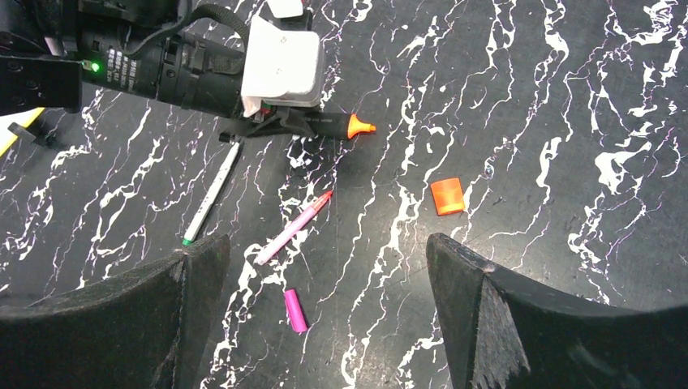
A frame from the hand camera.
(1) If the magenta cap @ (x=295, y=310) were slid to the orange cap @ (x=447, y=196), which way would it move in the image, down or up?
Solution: up
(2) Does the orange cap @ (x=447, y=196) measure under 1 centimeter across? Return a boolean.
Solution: false
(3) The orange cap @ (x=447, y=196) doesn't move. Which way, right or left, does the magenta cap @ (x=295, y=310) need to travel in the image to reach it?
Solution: right
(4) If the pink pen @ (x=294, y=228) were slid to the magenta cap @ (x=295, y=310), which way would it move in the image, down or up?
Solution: down
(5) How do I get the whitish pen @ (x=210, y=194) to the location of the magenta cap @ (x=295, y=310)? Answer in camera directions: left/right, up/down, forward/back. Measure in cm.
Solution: 10.3 centimeters right, 11.4 centimeters down, 5.2 centimeters back
